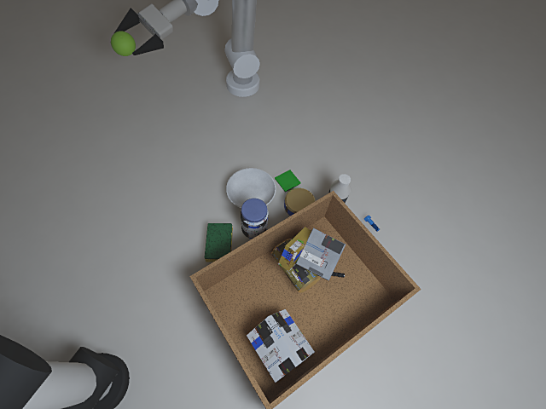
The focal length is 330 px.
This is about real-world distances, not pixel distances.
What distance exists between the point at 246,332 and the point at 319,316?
176mm

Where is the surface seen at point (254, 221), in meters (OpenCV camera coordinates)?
(-0.044, 0.042, 0.805)

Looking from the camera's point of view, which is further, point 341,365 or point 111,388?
point 341,365

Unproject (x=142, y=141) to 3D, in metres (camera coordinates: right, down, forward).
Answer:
(-0.405, -0.198, 1.039)

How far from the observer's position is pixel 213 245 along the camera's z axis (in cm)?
84.8

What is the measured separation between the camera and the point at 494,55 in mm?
1339

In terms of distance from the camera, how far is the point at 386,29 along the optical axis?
4.567 feet

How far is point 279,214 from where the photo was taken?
93.5 centimetres

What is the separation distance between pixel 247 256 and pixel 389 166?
0.538 m

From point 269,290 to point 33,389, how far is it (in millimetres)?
527

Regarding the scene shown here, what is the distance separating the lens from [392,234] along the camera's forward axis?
0.920 m

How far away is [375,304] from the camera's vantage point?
32.28 inches

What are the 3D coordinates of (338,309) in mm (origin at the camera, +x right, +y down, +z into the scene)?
(158, 255, 809)

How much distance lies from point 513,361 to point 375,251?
0.401 meters

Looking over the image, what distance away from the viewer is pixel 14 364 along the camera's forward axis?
1.103 feet

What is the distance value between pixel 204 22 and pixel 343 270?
3.714ft

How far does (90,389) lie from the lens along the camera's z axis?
1.911 ft

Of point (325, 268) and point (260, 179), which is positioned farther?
point (260, 179)

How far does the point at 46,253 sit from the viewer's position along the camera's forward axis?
84.6 centimetres

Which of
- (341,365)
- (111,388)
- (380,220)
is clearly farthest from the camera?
(380,220)

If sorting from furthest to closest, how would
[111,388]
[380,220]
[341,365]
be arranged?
[380,220] > [341,365] > [111,388]

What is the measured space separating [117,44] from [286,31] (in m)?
0.715
